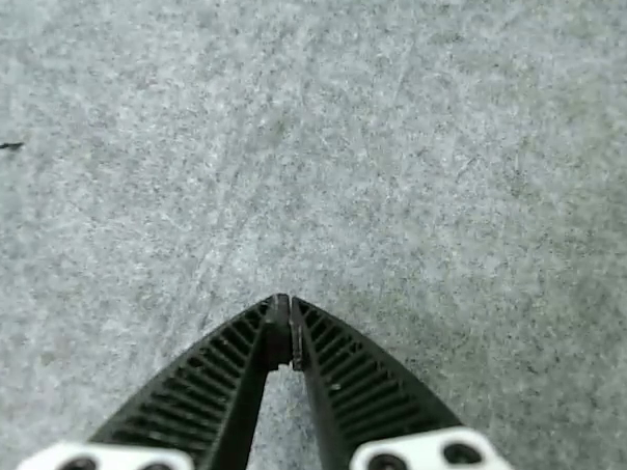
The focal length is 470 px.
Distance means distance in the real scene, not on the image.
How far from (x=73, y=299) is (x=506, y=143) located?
0.493 feet

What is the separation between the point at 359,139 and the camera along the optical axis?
0.16m

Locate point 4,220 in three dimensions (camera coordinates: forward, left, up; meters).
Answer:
(0.164, 0.107, 0.005)

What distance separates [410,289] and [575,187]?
61mm

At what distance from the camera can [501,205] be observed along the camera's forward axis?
149 millimetres

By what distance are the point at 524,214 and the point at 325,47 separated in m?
0.09

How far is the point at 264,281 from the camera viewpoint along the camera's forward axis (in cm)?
15.1

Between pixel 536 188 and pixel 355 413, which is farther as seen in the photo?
pixel 536 188

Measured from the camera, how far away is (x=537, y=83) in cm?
15.7

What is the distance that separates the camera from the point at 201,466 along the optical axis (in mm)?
74

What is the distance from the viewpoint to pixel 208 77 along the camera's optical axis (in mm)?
168

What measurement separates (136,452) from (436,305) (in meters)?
0.10

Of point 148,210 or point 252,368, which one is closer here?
point 252,368

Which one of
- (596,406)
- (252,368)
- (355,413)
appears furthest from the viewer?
(596,406)

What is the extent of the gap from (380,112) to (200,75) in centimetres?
6.5

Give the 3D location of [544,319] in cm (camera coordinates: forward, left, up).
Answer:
(14.1, -6.8, -2.5)

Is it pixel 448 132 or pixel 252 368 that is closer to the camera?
pixel 252 368

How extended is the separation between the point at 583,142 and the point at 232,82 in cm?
11.8

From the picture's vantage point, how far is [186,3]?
0.17 metres

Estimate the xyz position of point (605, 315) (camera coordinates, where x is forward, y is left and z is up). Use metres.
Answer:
(0.140, -0.086, -0.024)

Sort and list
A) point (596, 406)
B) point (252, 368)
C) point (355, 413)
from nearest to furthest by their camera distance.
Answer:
point (355, 413) < point (252, 368) < point (596, 406)

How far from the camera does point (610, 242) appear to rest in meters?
0.14

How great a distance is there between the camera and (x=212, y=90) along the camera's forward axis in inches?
6.56
